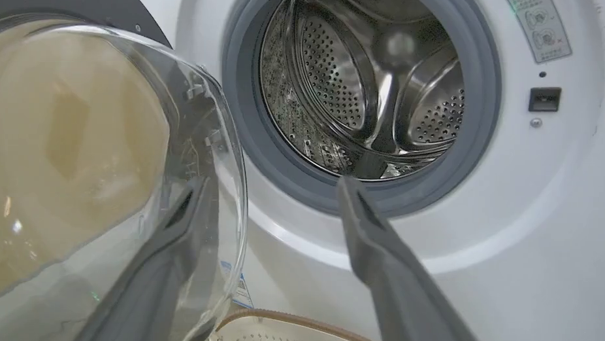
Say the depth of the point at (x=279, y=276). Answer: About 60.2 centimetres.
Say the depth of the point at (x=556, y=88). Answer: About 29.5 centimetres.
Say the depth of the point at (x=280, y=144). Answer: About 53.3 centimetres.
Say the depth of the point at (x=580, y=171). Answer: About 30.5 centimetres.
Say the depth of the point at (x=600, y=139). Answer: About 28.3 centimetres.
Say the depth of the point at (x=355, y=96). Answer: About 78.2 centimetres.
